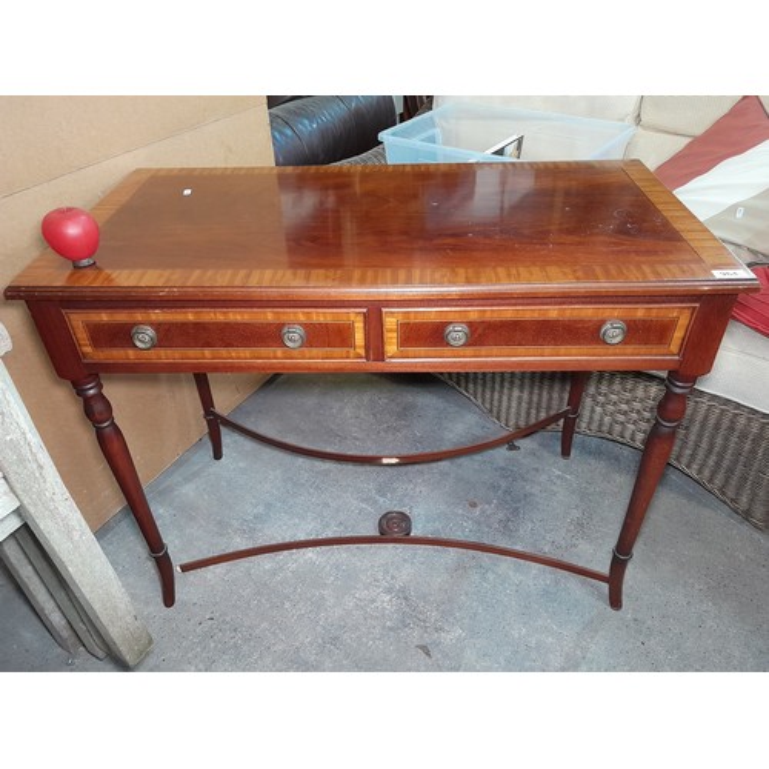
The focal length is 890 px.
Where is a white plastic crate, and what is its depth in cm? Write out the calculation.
Position in the image: (502, 137)
Edge pixels: (382, 137), (634, 131)
Size in the image = sqrt((634 - 382)^2 + (137 - 131)^2) = 252 px
True size ≈ 61.5 cm
Distance = focal length * true size / size in the image = 890 * 61.5 / 252 = 217.2 cm
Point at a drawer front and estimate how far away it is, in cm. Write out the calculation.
Position in the image: (535, 332)
Edge pixels: (385, 336), (686, 326)
Size in the image = sqrt((686 - 385)^2 + (336 - 326)^2) = 301 px
True size ≈ 42.9 cm
Distance = focal length * true size / size in the image = 890 * 42.9 / 301 = 126.8 cm
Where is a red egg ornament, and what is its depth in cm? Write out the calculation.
Position in the image: (71, 234)
Edge pixels: (53, 211), (94, 263)
Size in the image = sqrt((94 - 53)^2 + (263 - 211)^2) = 66 px
True size ≈ 9.2 cm
Distance = focal length * true size / size in the image = 890 * 9.2 / 66 = 124.1 cm
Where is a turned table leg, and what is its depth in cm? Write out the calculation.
Position in the image: (649, 479)
Edge pixels: (612, 608), (680, 377)
Size in the image = sqrt((680 - 612)^2 + (608 - 377)^2) = 241 px
True size ≈ 37.6 cm
Distance = focal length * true size / size in the image = 890 * 37.6 / 241 = 138.9 cm
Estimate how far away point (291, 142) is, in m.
2.402
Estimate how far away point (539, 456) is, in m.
1.959
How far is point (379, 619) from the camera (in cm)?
161.1
